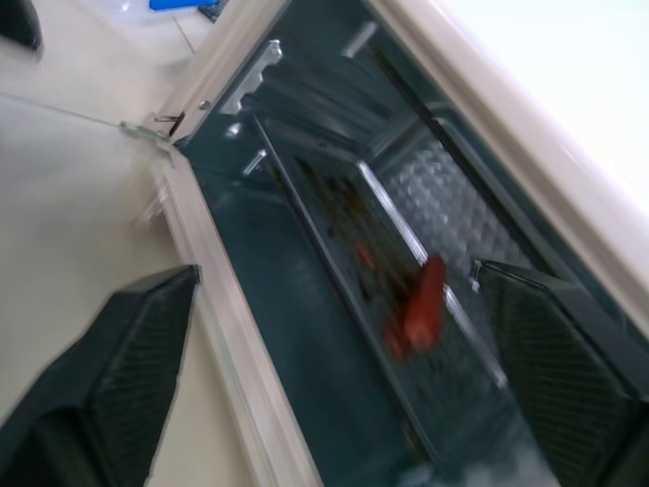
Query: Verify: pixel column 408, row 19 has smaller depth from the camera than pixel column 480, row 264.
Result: no
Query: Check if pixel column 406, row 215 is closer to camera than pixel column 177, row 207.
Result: no
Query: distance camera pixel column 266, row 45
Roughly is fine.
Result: 23 cm
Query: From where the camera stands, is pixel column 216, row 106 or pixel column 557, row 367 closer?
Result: pixel column 557, row 367
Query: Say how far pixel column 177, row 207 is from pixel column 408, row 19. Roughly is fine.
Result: 16 cm
